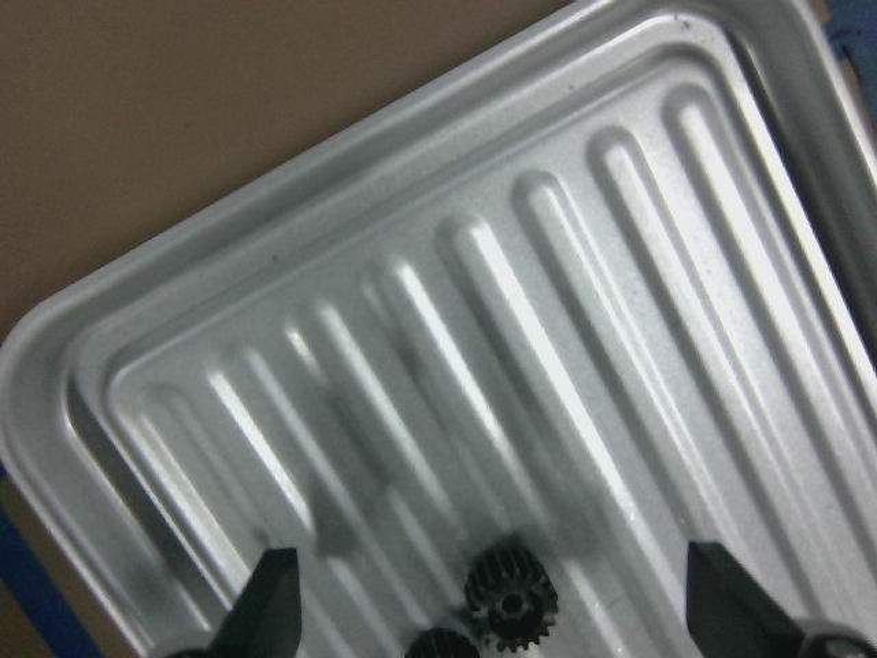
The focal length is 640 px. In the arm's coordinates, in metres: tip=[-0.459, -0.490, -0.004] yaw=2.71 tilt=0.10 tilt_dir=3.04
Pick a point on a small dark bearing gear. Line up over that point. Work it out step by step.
Small dark bearing gear: at (511, 601)
Going straight down, the gripper lands at: (488, 560)
Offset right in the picture: about 0.006 m
Offset up in the picture: about -0.010 m
Picture right, in the arm's axes = (cos(yaw), sin(yaw)) = (cos(2.71), sin(2.71)) = (-0.908, 0.418)
Picture up, in the arm's axes = (-sin(yaw), cos(yaw)) = (-0.418, -0.908)
Move = offset right * picture right + offset up * picture up = 0.006 * (-0.908, 0.418) + (-0.010) * (-0.418, -0.908) = (-0.001, 0.012) m
Target = tip + move = (-0.459, -0.490) + (-0.001, 0.012) = (-0.460, -0.478) m
Distance to move = sqrt((-0.001)^2 + 0.012^2) = 0.012 m
Lined up to begin with (within 0.02 m)? 0.012 < 0.02, so yes
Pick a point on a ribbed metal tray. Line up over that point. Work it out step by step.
Ribbed metal tray: at (274, 207)
Going straight down, the gripper lands at: (488, 560)
Offset right in the picture: about -0.047 m
Offset up in the picture: about 0.088 m
Picture right, in the arm's axes = (cos(yaw), sin(yaw)) = (cos(2.71), sin(2.71)) = (-0.908, 0.418)
Picture up, in the arm's axes = (-sin(yaw), cos(yaw)) = (-0.418, -0.908)
Move = offset right * picture right + offset up * picture up = -0.047 * (-0.908, 0.418) + 0.088 * (-0.418, -0.908) = (0.006, -0.100) m
Target = tip + move = (-0.459, -0.490) + (0.006, -0.100) = (-0.453, -0.590) m
Distance to move = sqrt(0.006^2 + (-0.100)^2) = 0.100 m
Lined up to begin with (within 0.02 m)? 0.100 >= 0.02, so no
